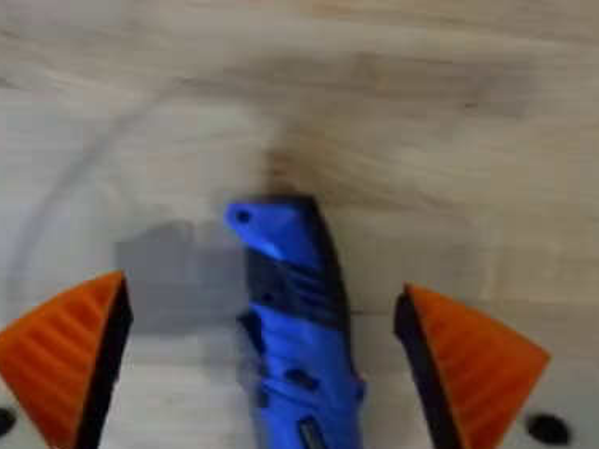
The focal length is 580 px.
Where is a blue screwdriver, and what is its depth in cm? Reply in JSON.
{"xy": [297, 320], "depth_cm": 27.1}
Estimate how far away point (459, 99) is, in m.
0.296
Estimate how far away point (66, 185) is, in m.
0.283
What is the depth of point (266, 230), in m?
0.265
